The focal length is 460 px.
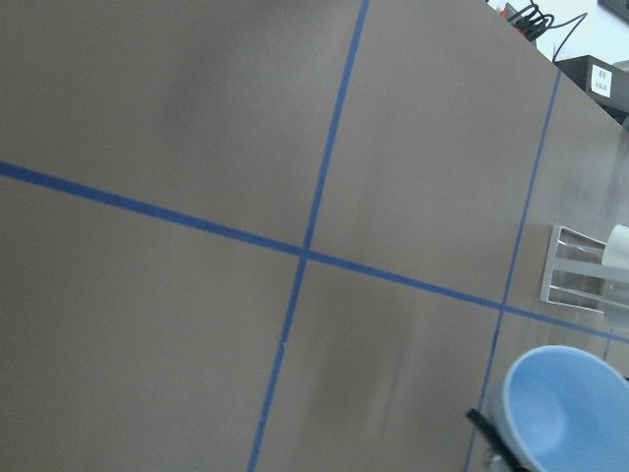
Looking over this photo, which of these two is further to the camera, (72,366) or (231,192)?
(231,192)

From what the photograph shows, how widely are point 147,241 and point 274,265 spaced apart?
0.14 metres

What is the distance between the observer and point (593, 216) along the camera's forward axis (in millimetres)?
869

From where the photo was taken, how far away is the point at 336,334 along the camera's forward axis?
0.55 metres

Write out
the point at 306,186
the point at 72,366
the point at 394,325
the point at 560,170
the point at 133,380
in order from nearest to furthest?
1. the point at 72,366
2. the point at 133,380
3. the point at 306,186
4. the point at 394,325
5. the point at 560,170

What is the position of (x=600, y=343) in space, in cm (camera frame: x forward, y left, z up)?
(94.0, -59.0, -21.7)

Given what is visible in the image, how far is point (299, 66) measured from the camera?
485 millimetres

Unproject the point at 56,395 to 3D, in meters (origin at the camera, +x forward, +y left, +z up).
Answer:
(0.390, 0.221, -0.135)

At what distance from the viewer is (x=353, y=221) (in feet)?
1.80

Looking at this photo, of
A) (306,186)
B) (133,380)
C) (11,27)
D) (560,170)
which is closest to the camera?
(11,27)

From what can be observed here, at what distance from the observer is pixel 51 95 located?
366 millimetres

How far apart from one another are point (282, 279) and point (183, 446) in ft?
0.64

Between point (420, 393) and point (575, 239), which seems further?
point (575, 239)

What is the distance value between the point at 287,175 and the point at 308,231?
0.222ft

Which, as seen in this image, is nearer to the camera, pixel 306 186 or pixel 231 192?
pixel 231 192

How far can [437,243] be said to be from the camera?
0.64 metres

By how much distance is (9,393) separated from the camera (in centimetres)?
37.1

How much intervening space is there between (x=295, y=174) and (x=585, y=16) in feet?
2.81

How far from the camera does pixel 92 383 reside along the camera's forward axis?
15.97 inches

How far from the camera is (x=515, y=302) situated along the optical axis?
2.473 feet

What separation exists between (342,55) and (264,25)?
0.10m

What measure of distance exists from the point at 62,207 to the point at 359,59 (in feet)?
1.15

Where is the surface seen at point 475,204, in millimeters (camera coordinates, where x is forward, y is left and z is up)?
(670, -235, 51)
